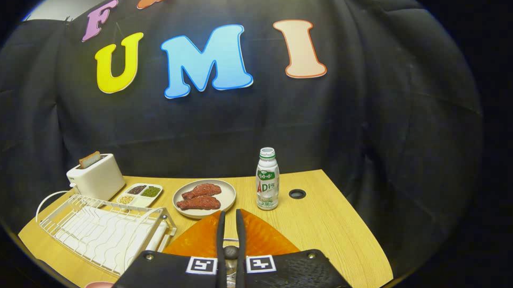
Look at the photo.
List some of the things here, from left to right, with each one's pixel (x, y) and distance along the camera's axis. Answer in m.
white toaster: [102, 179]; 0.501 m
yellow letter U: [107, 83]; 0.618 m
white compartment tray: [138, 200]; 0.514 m
brown roasted meat: [204, 202]; 0.496 m
brown roasted meat: [209, 189]; 0.564 m
blue letter M: [222, 48]; 0.558 m
white round plate: [227, 198]; 0.523 m
white plastic bottle: [267, 171]; 0.406 m

